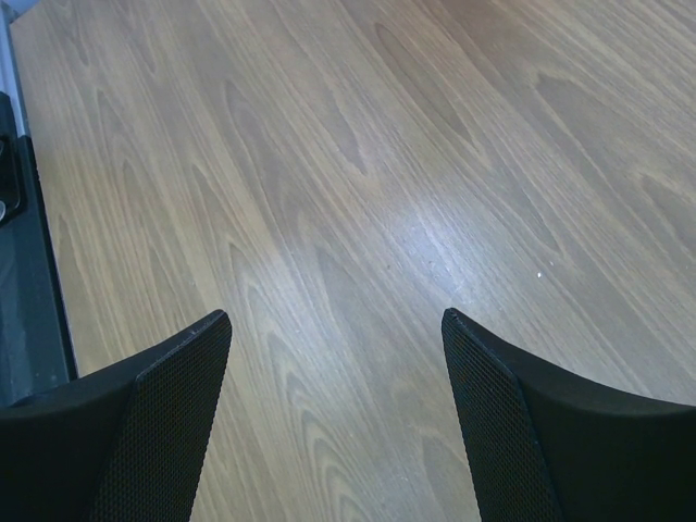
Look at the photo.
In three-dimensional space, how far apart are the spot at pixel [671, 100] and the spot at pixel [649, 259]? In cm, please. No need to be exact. About 11 cm.
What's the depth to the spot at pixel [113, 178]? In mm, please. About 443 mm.
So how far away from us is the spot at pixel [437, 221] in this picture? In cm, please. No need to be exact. About 32 cm.
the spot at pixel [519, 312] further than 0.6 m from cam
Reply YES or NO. NO.
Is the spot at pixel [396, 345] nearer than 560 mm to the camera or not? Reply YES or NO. YES.
